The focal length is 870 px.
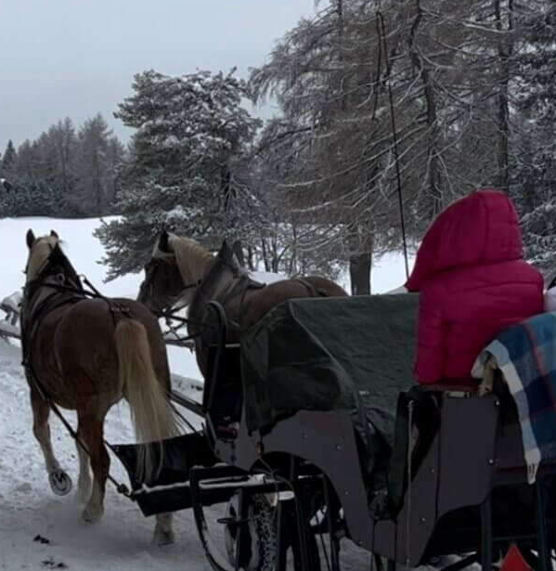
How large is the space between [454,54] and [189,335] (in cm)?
1230

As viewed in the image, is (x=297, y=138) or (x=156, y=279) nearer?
(x=156, y=279)

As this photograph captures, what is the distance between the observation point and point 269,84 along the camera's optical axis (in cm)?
2198

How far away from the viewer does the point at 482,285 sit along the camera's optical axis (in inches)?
142

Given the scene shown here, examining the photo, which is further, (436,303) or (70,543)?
(70,543)

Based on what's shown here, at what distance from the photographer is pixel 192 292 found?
8568 millimetres

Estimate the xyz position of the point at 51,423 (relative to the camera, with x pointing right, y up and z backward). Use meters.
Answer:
(-2.70, -1.65, -10.14)

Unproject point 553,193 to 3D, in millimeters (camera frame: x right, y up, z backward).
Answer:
(5931, 1995, -19477)

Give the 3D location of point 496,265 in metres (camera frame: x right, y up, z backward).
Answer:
(0.88, 0.08, -3.62)

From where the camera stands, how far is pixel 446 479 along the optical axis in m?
3.55

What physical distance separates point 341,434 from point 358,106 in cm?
1571

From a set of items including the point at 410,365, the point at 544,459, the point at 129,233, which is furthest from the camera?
the point at 129,233

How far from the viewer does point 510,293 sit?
11.8ft

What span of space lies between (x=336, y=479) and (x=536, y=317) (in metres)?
1.37

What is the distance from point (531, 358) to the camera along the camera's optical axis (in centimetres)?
328

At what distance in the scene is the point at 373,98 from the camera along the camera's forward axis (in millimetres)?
17423

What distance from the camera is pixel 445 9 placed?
60.2 ft

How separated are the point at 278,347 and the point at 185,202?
20.4 metres

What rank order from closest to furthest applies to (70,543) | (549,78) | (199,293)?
(70,543) → (199,293) → (549,78)

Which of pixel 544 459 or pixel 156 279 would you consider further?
pixel 156 279

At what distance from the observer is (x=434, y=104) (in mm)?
17722

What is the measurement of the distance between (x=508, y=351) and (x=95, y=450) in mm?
4095

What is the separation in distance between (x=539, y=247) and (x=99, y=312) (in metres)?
14.4
